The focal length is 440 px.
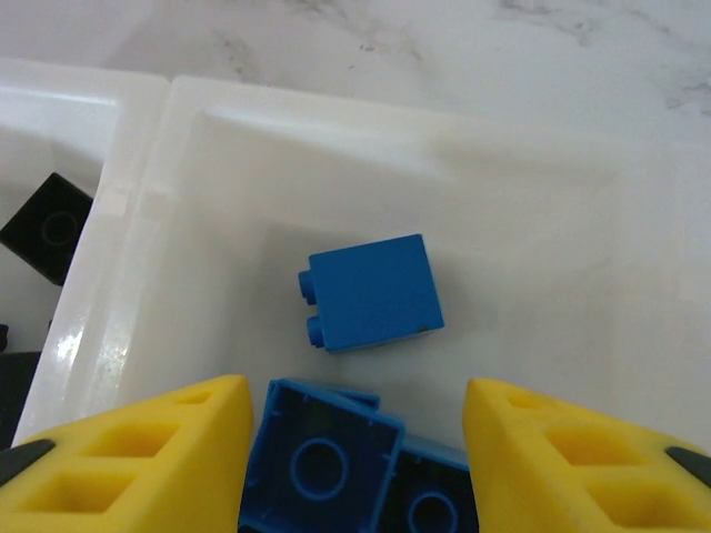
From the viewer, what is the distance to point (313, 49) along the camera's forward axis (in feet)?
0.66

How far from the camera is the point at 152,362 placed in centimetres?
9.8

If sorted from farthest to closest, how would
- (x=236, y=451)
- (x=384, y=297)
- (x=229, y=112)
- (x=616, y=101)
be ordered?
(x=616, y=101) > (x=384, y=297) > (x=229, y=112) > (x=236, y=451)

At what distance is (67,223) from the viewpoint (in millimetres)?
158

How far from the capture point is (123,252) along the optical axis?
0.321 feet

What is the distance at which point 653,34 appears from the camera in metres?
0.20

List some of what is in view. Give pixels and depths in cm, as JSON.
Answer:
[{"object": "containers", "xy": [119, 224], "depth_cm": 10.0}, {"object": "black brick", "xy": [50, 228], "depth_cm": 15.8}]

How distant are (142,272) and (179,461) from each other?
0.05 meters

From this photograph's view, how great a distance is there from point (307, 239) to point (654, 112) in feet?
0.54

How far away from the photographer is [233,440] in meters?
0.08

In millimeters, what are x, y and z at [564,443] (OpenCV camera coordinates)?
(35, 29, 71)

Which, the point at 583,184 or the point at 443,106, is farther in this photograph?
the point at 443,106

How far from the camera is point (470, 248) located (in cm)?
16.1

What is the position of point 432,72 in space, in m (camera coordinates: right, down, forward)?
(0.036, -0.088, 0.198)

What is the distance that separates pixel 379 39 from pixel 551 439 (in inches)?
7.49

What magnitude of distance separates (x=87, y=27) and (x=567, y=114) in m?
0.23

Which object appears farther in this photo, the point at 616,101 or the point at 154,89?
the point at 616,101

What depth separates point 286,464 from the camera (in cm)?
11.6
